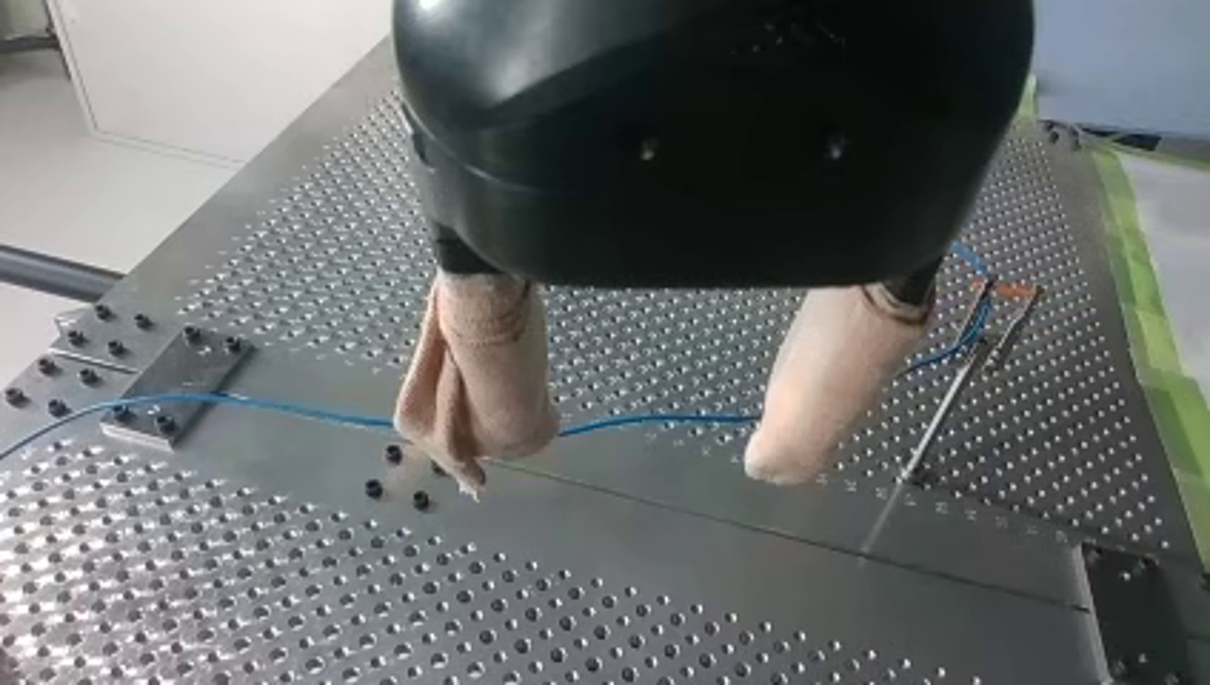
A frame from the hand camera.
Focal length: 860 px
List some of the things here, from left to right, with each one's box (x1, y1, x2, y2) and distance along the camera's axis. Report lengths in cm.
metal rod: [0, 245, 123, 303]; 69.2 cm
black metal bracket: [1076, 542, 1190, 685]; 52.5 cm
green tape: [1093, 143, 1210, 568]; 68.5 cm

